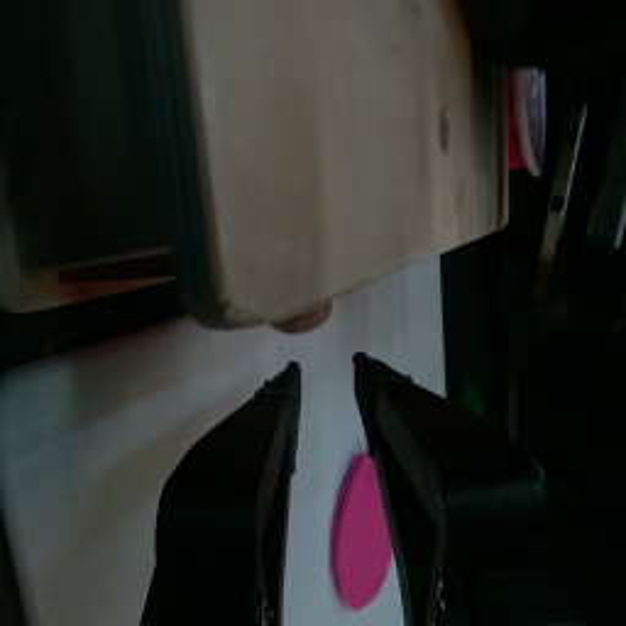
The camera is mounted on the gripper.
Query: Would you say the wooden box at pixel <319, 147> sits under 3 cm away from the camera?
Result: nope
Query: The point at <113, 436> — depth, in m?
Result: 0.140 m
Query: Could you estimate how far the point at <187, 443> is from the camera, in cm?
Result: 16.4 cm
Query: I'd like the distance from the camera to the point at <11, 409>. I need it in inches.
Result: 4.5 in
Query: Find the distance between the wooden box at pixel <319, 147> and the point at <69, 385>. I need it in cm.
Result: 11.6 cm
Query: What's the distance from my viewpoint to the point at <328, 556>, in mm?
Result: 246 mm
